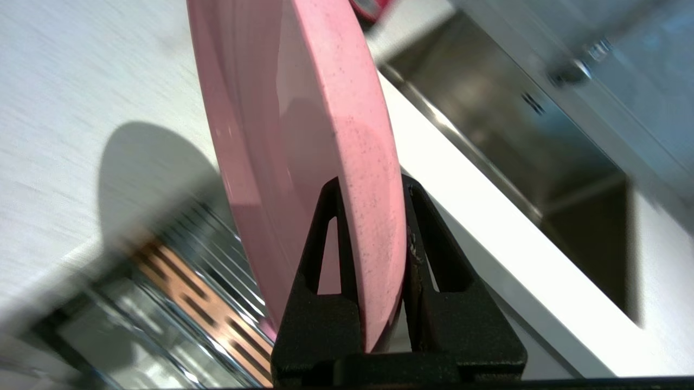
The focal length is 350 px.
**Question:** Is the surface at <395, 66> or is the surface at <443, 202> the farther one from the camera?
**Answer:** surface at <395, 66>

**Question:** What's the camera's distance to the surface at <465, 234>, in cm? Digits only.
**Answer:** 43.4

**Question:** Of the surface at <451, 36> and the surface at <596, 365>, which has the smaller depth?
**Answer:** surface at <596, 365>

**Question:** Please compute the straight-line distance between the surface at <451, 36> and the surface at <596, 365>. [cm] Digits only.
**Answer:** 66.0

**Question:** Kindly provide the distance between the surface at <465, 234> and the surface at <395, 66>. [cm] Digits only.
**Answer:** 34.2

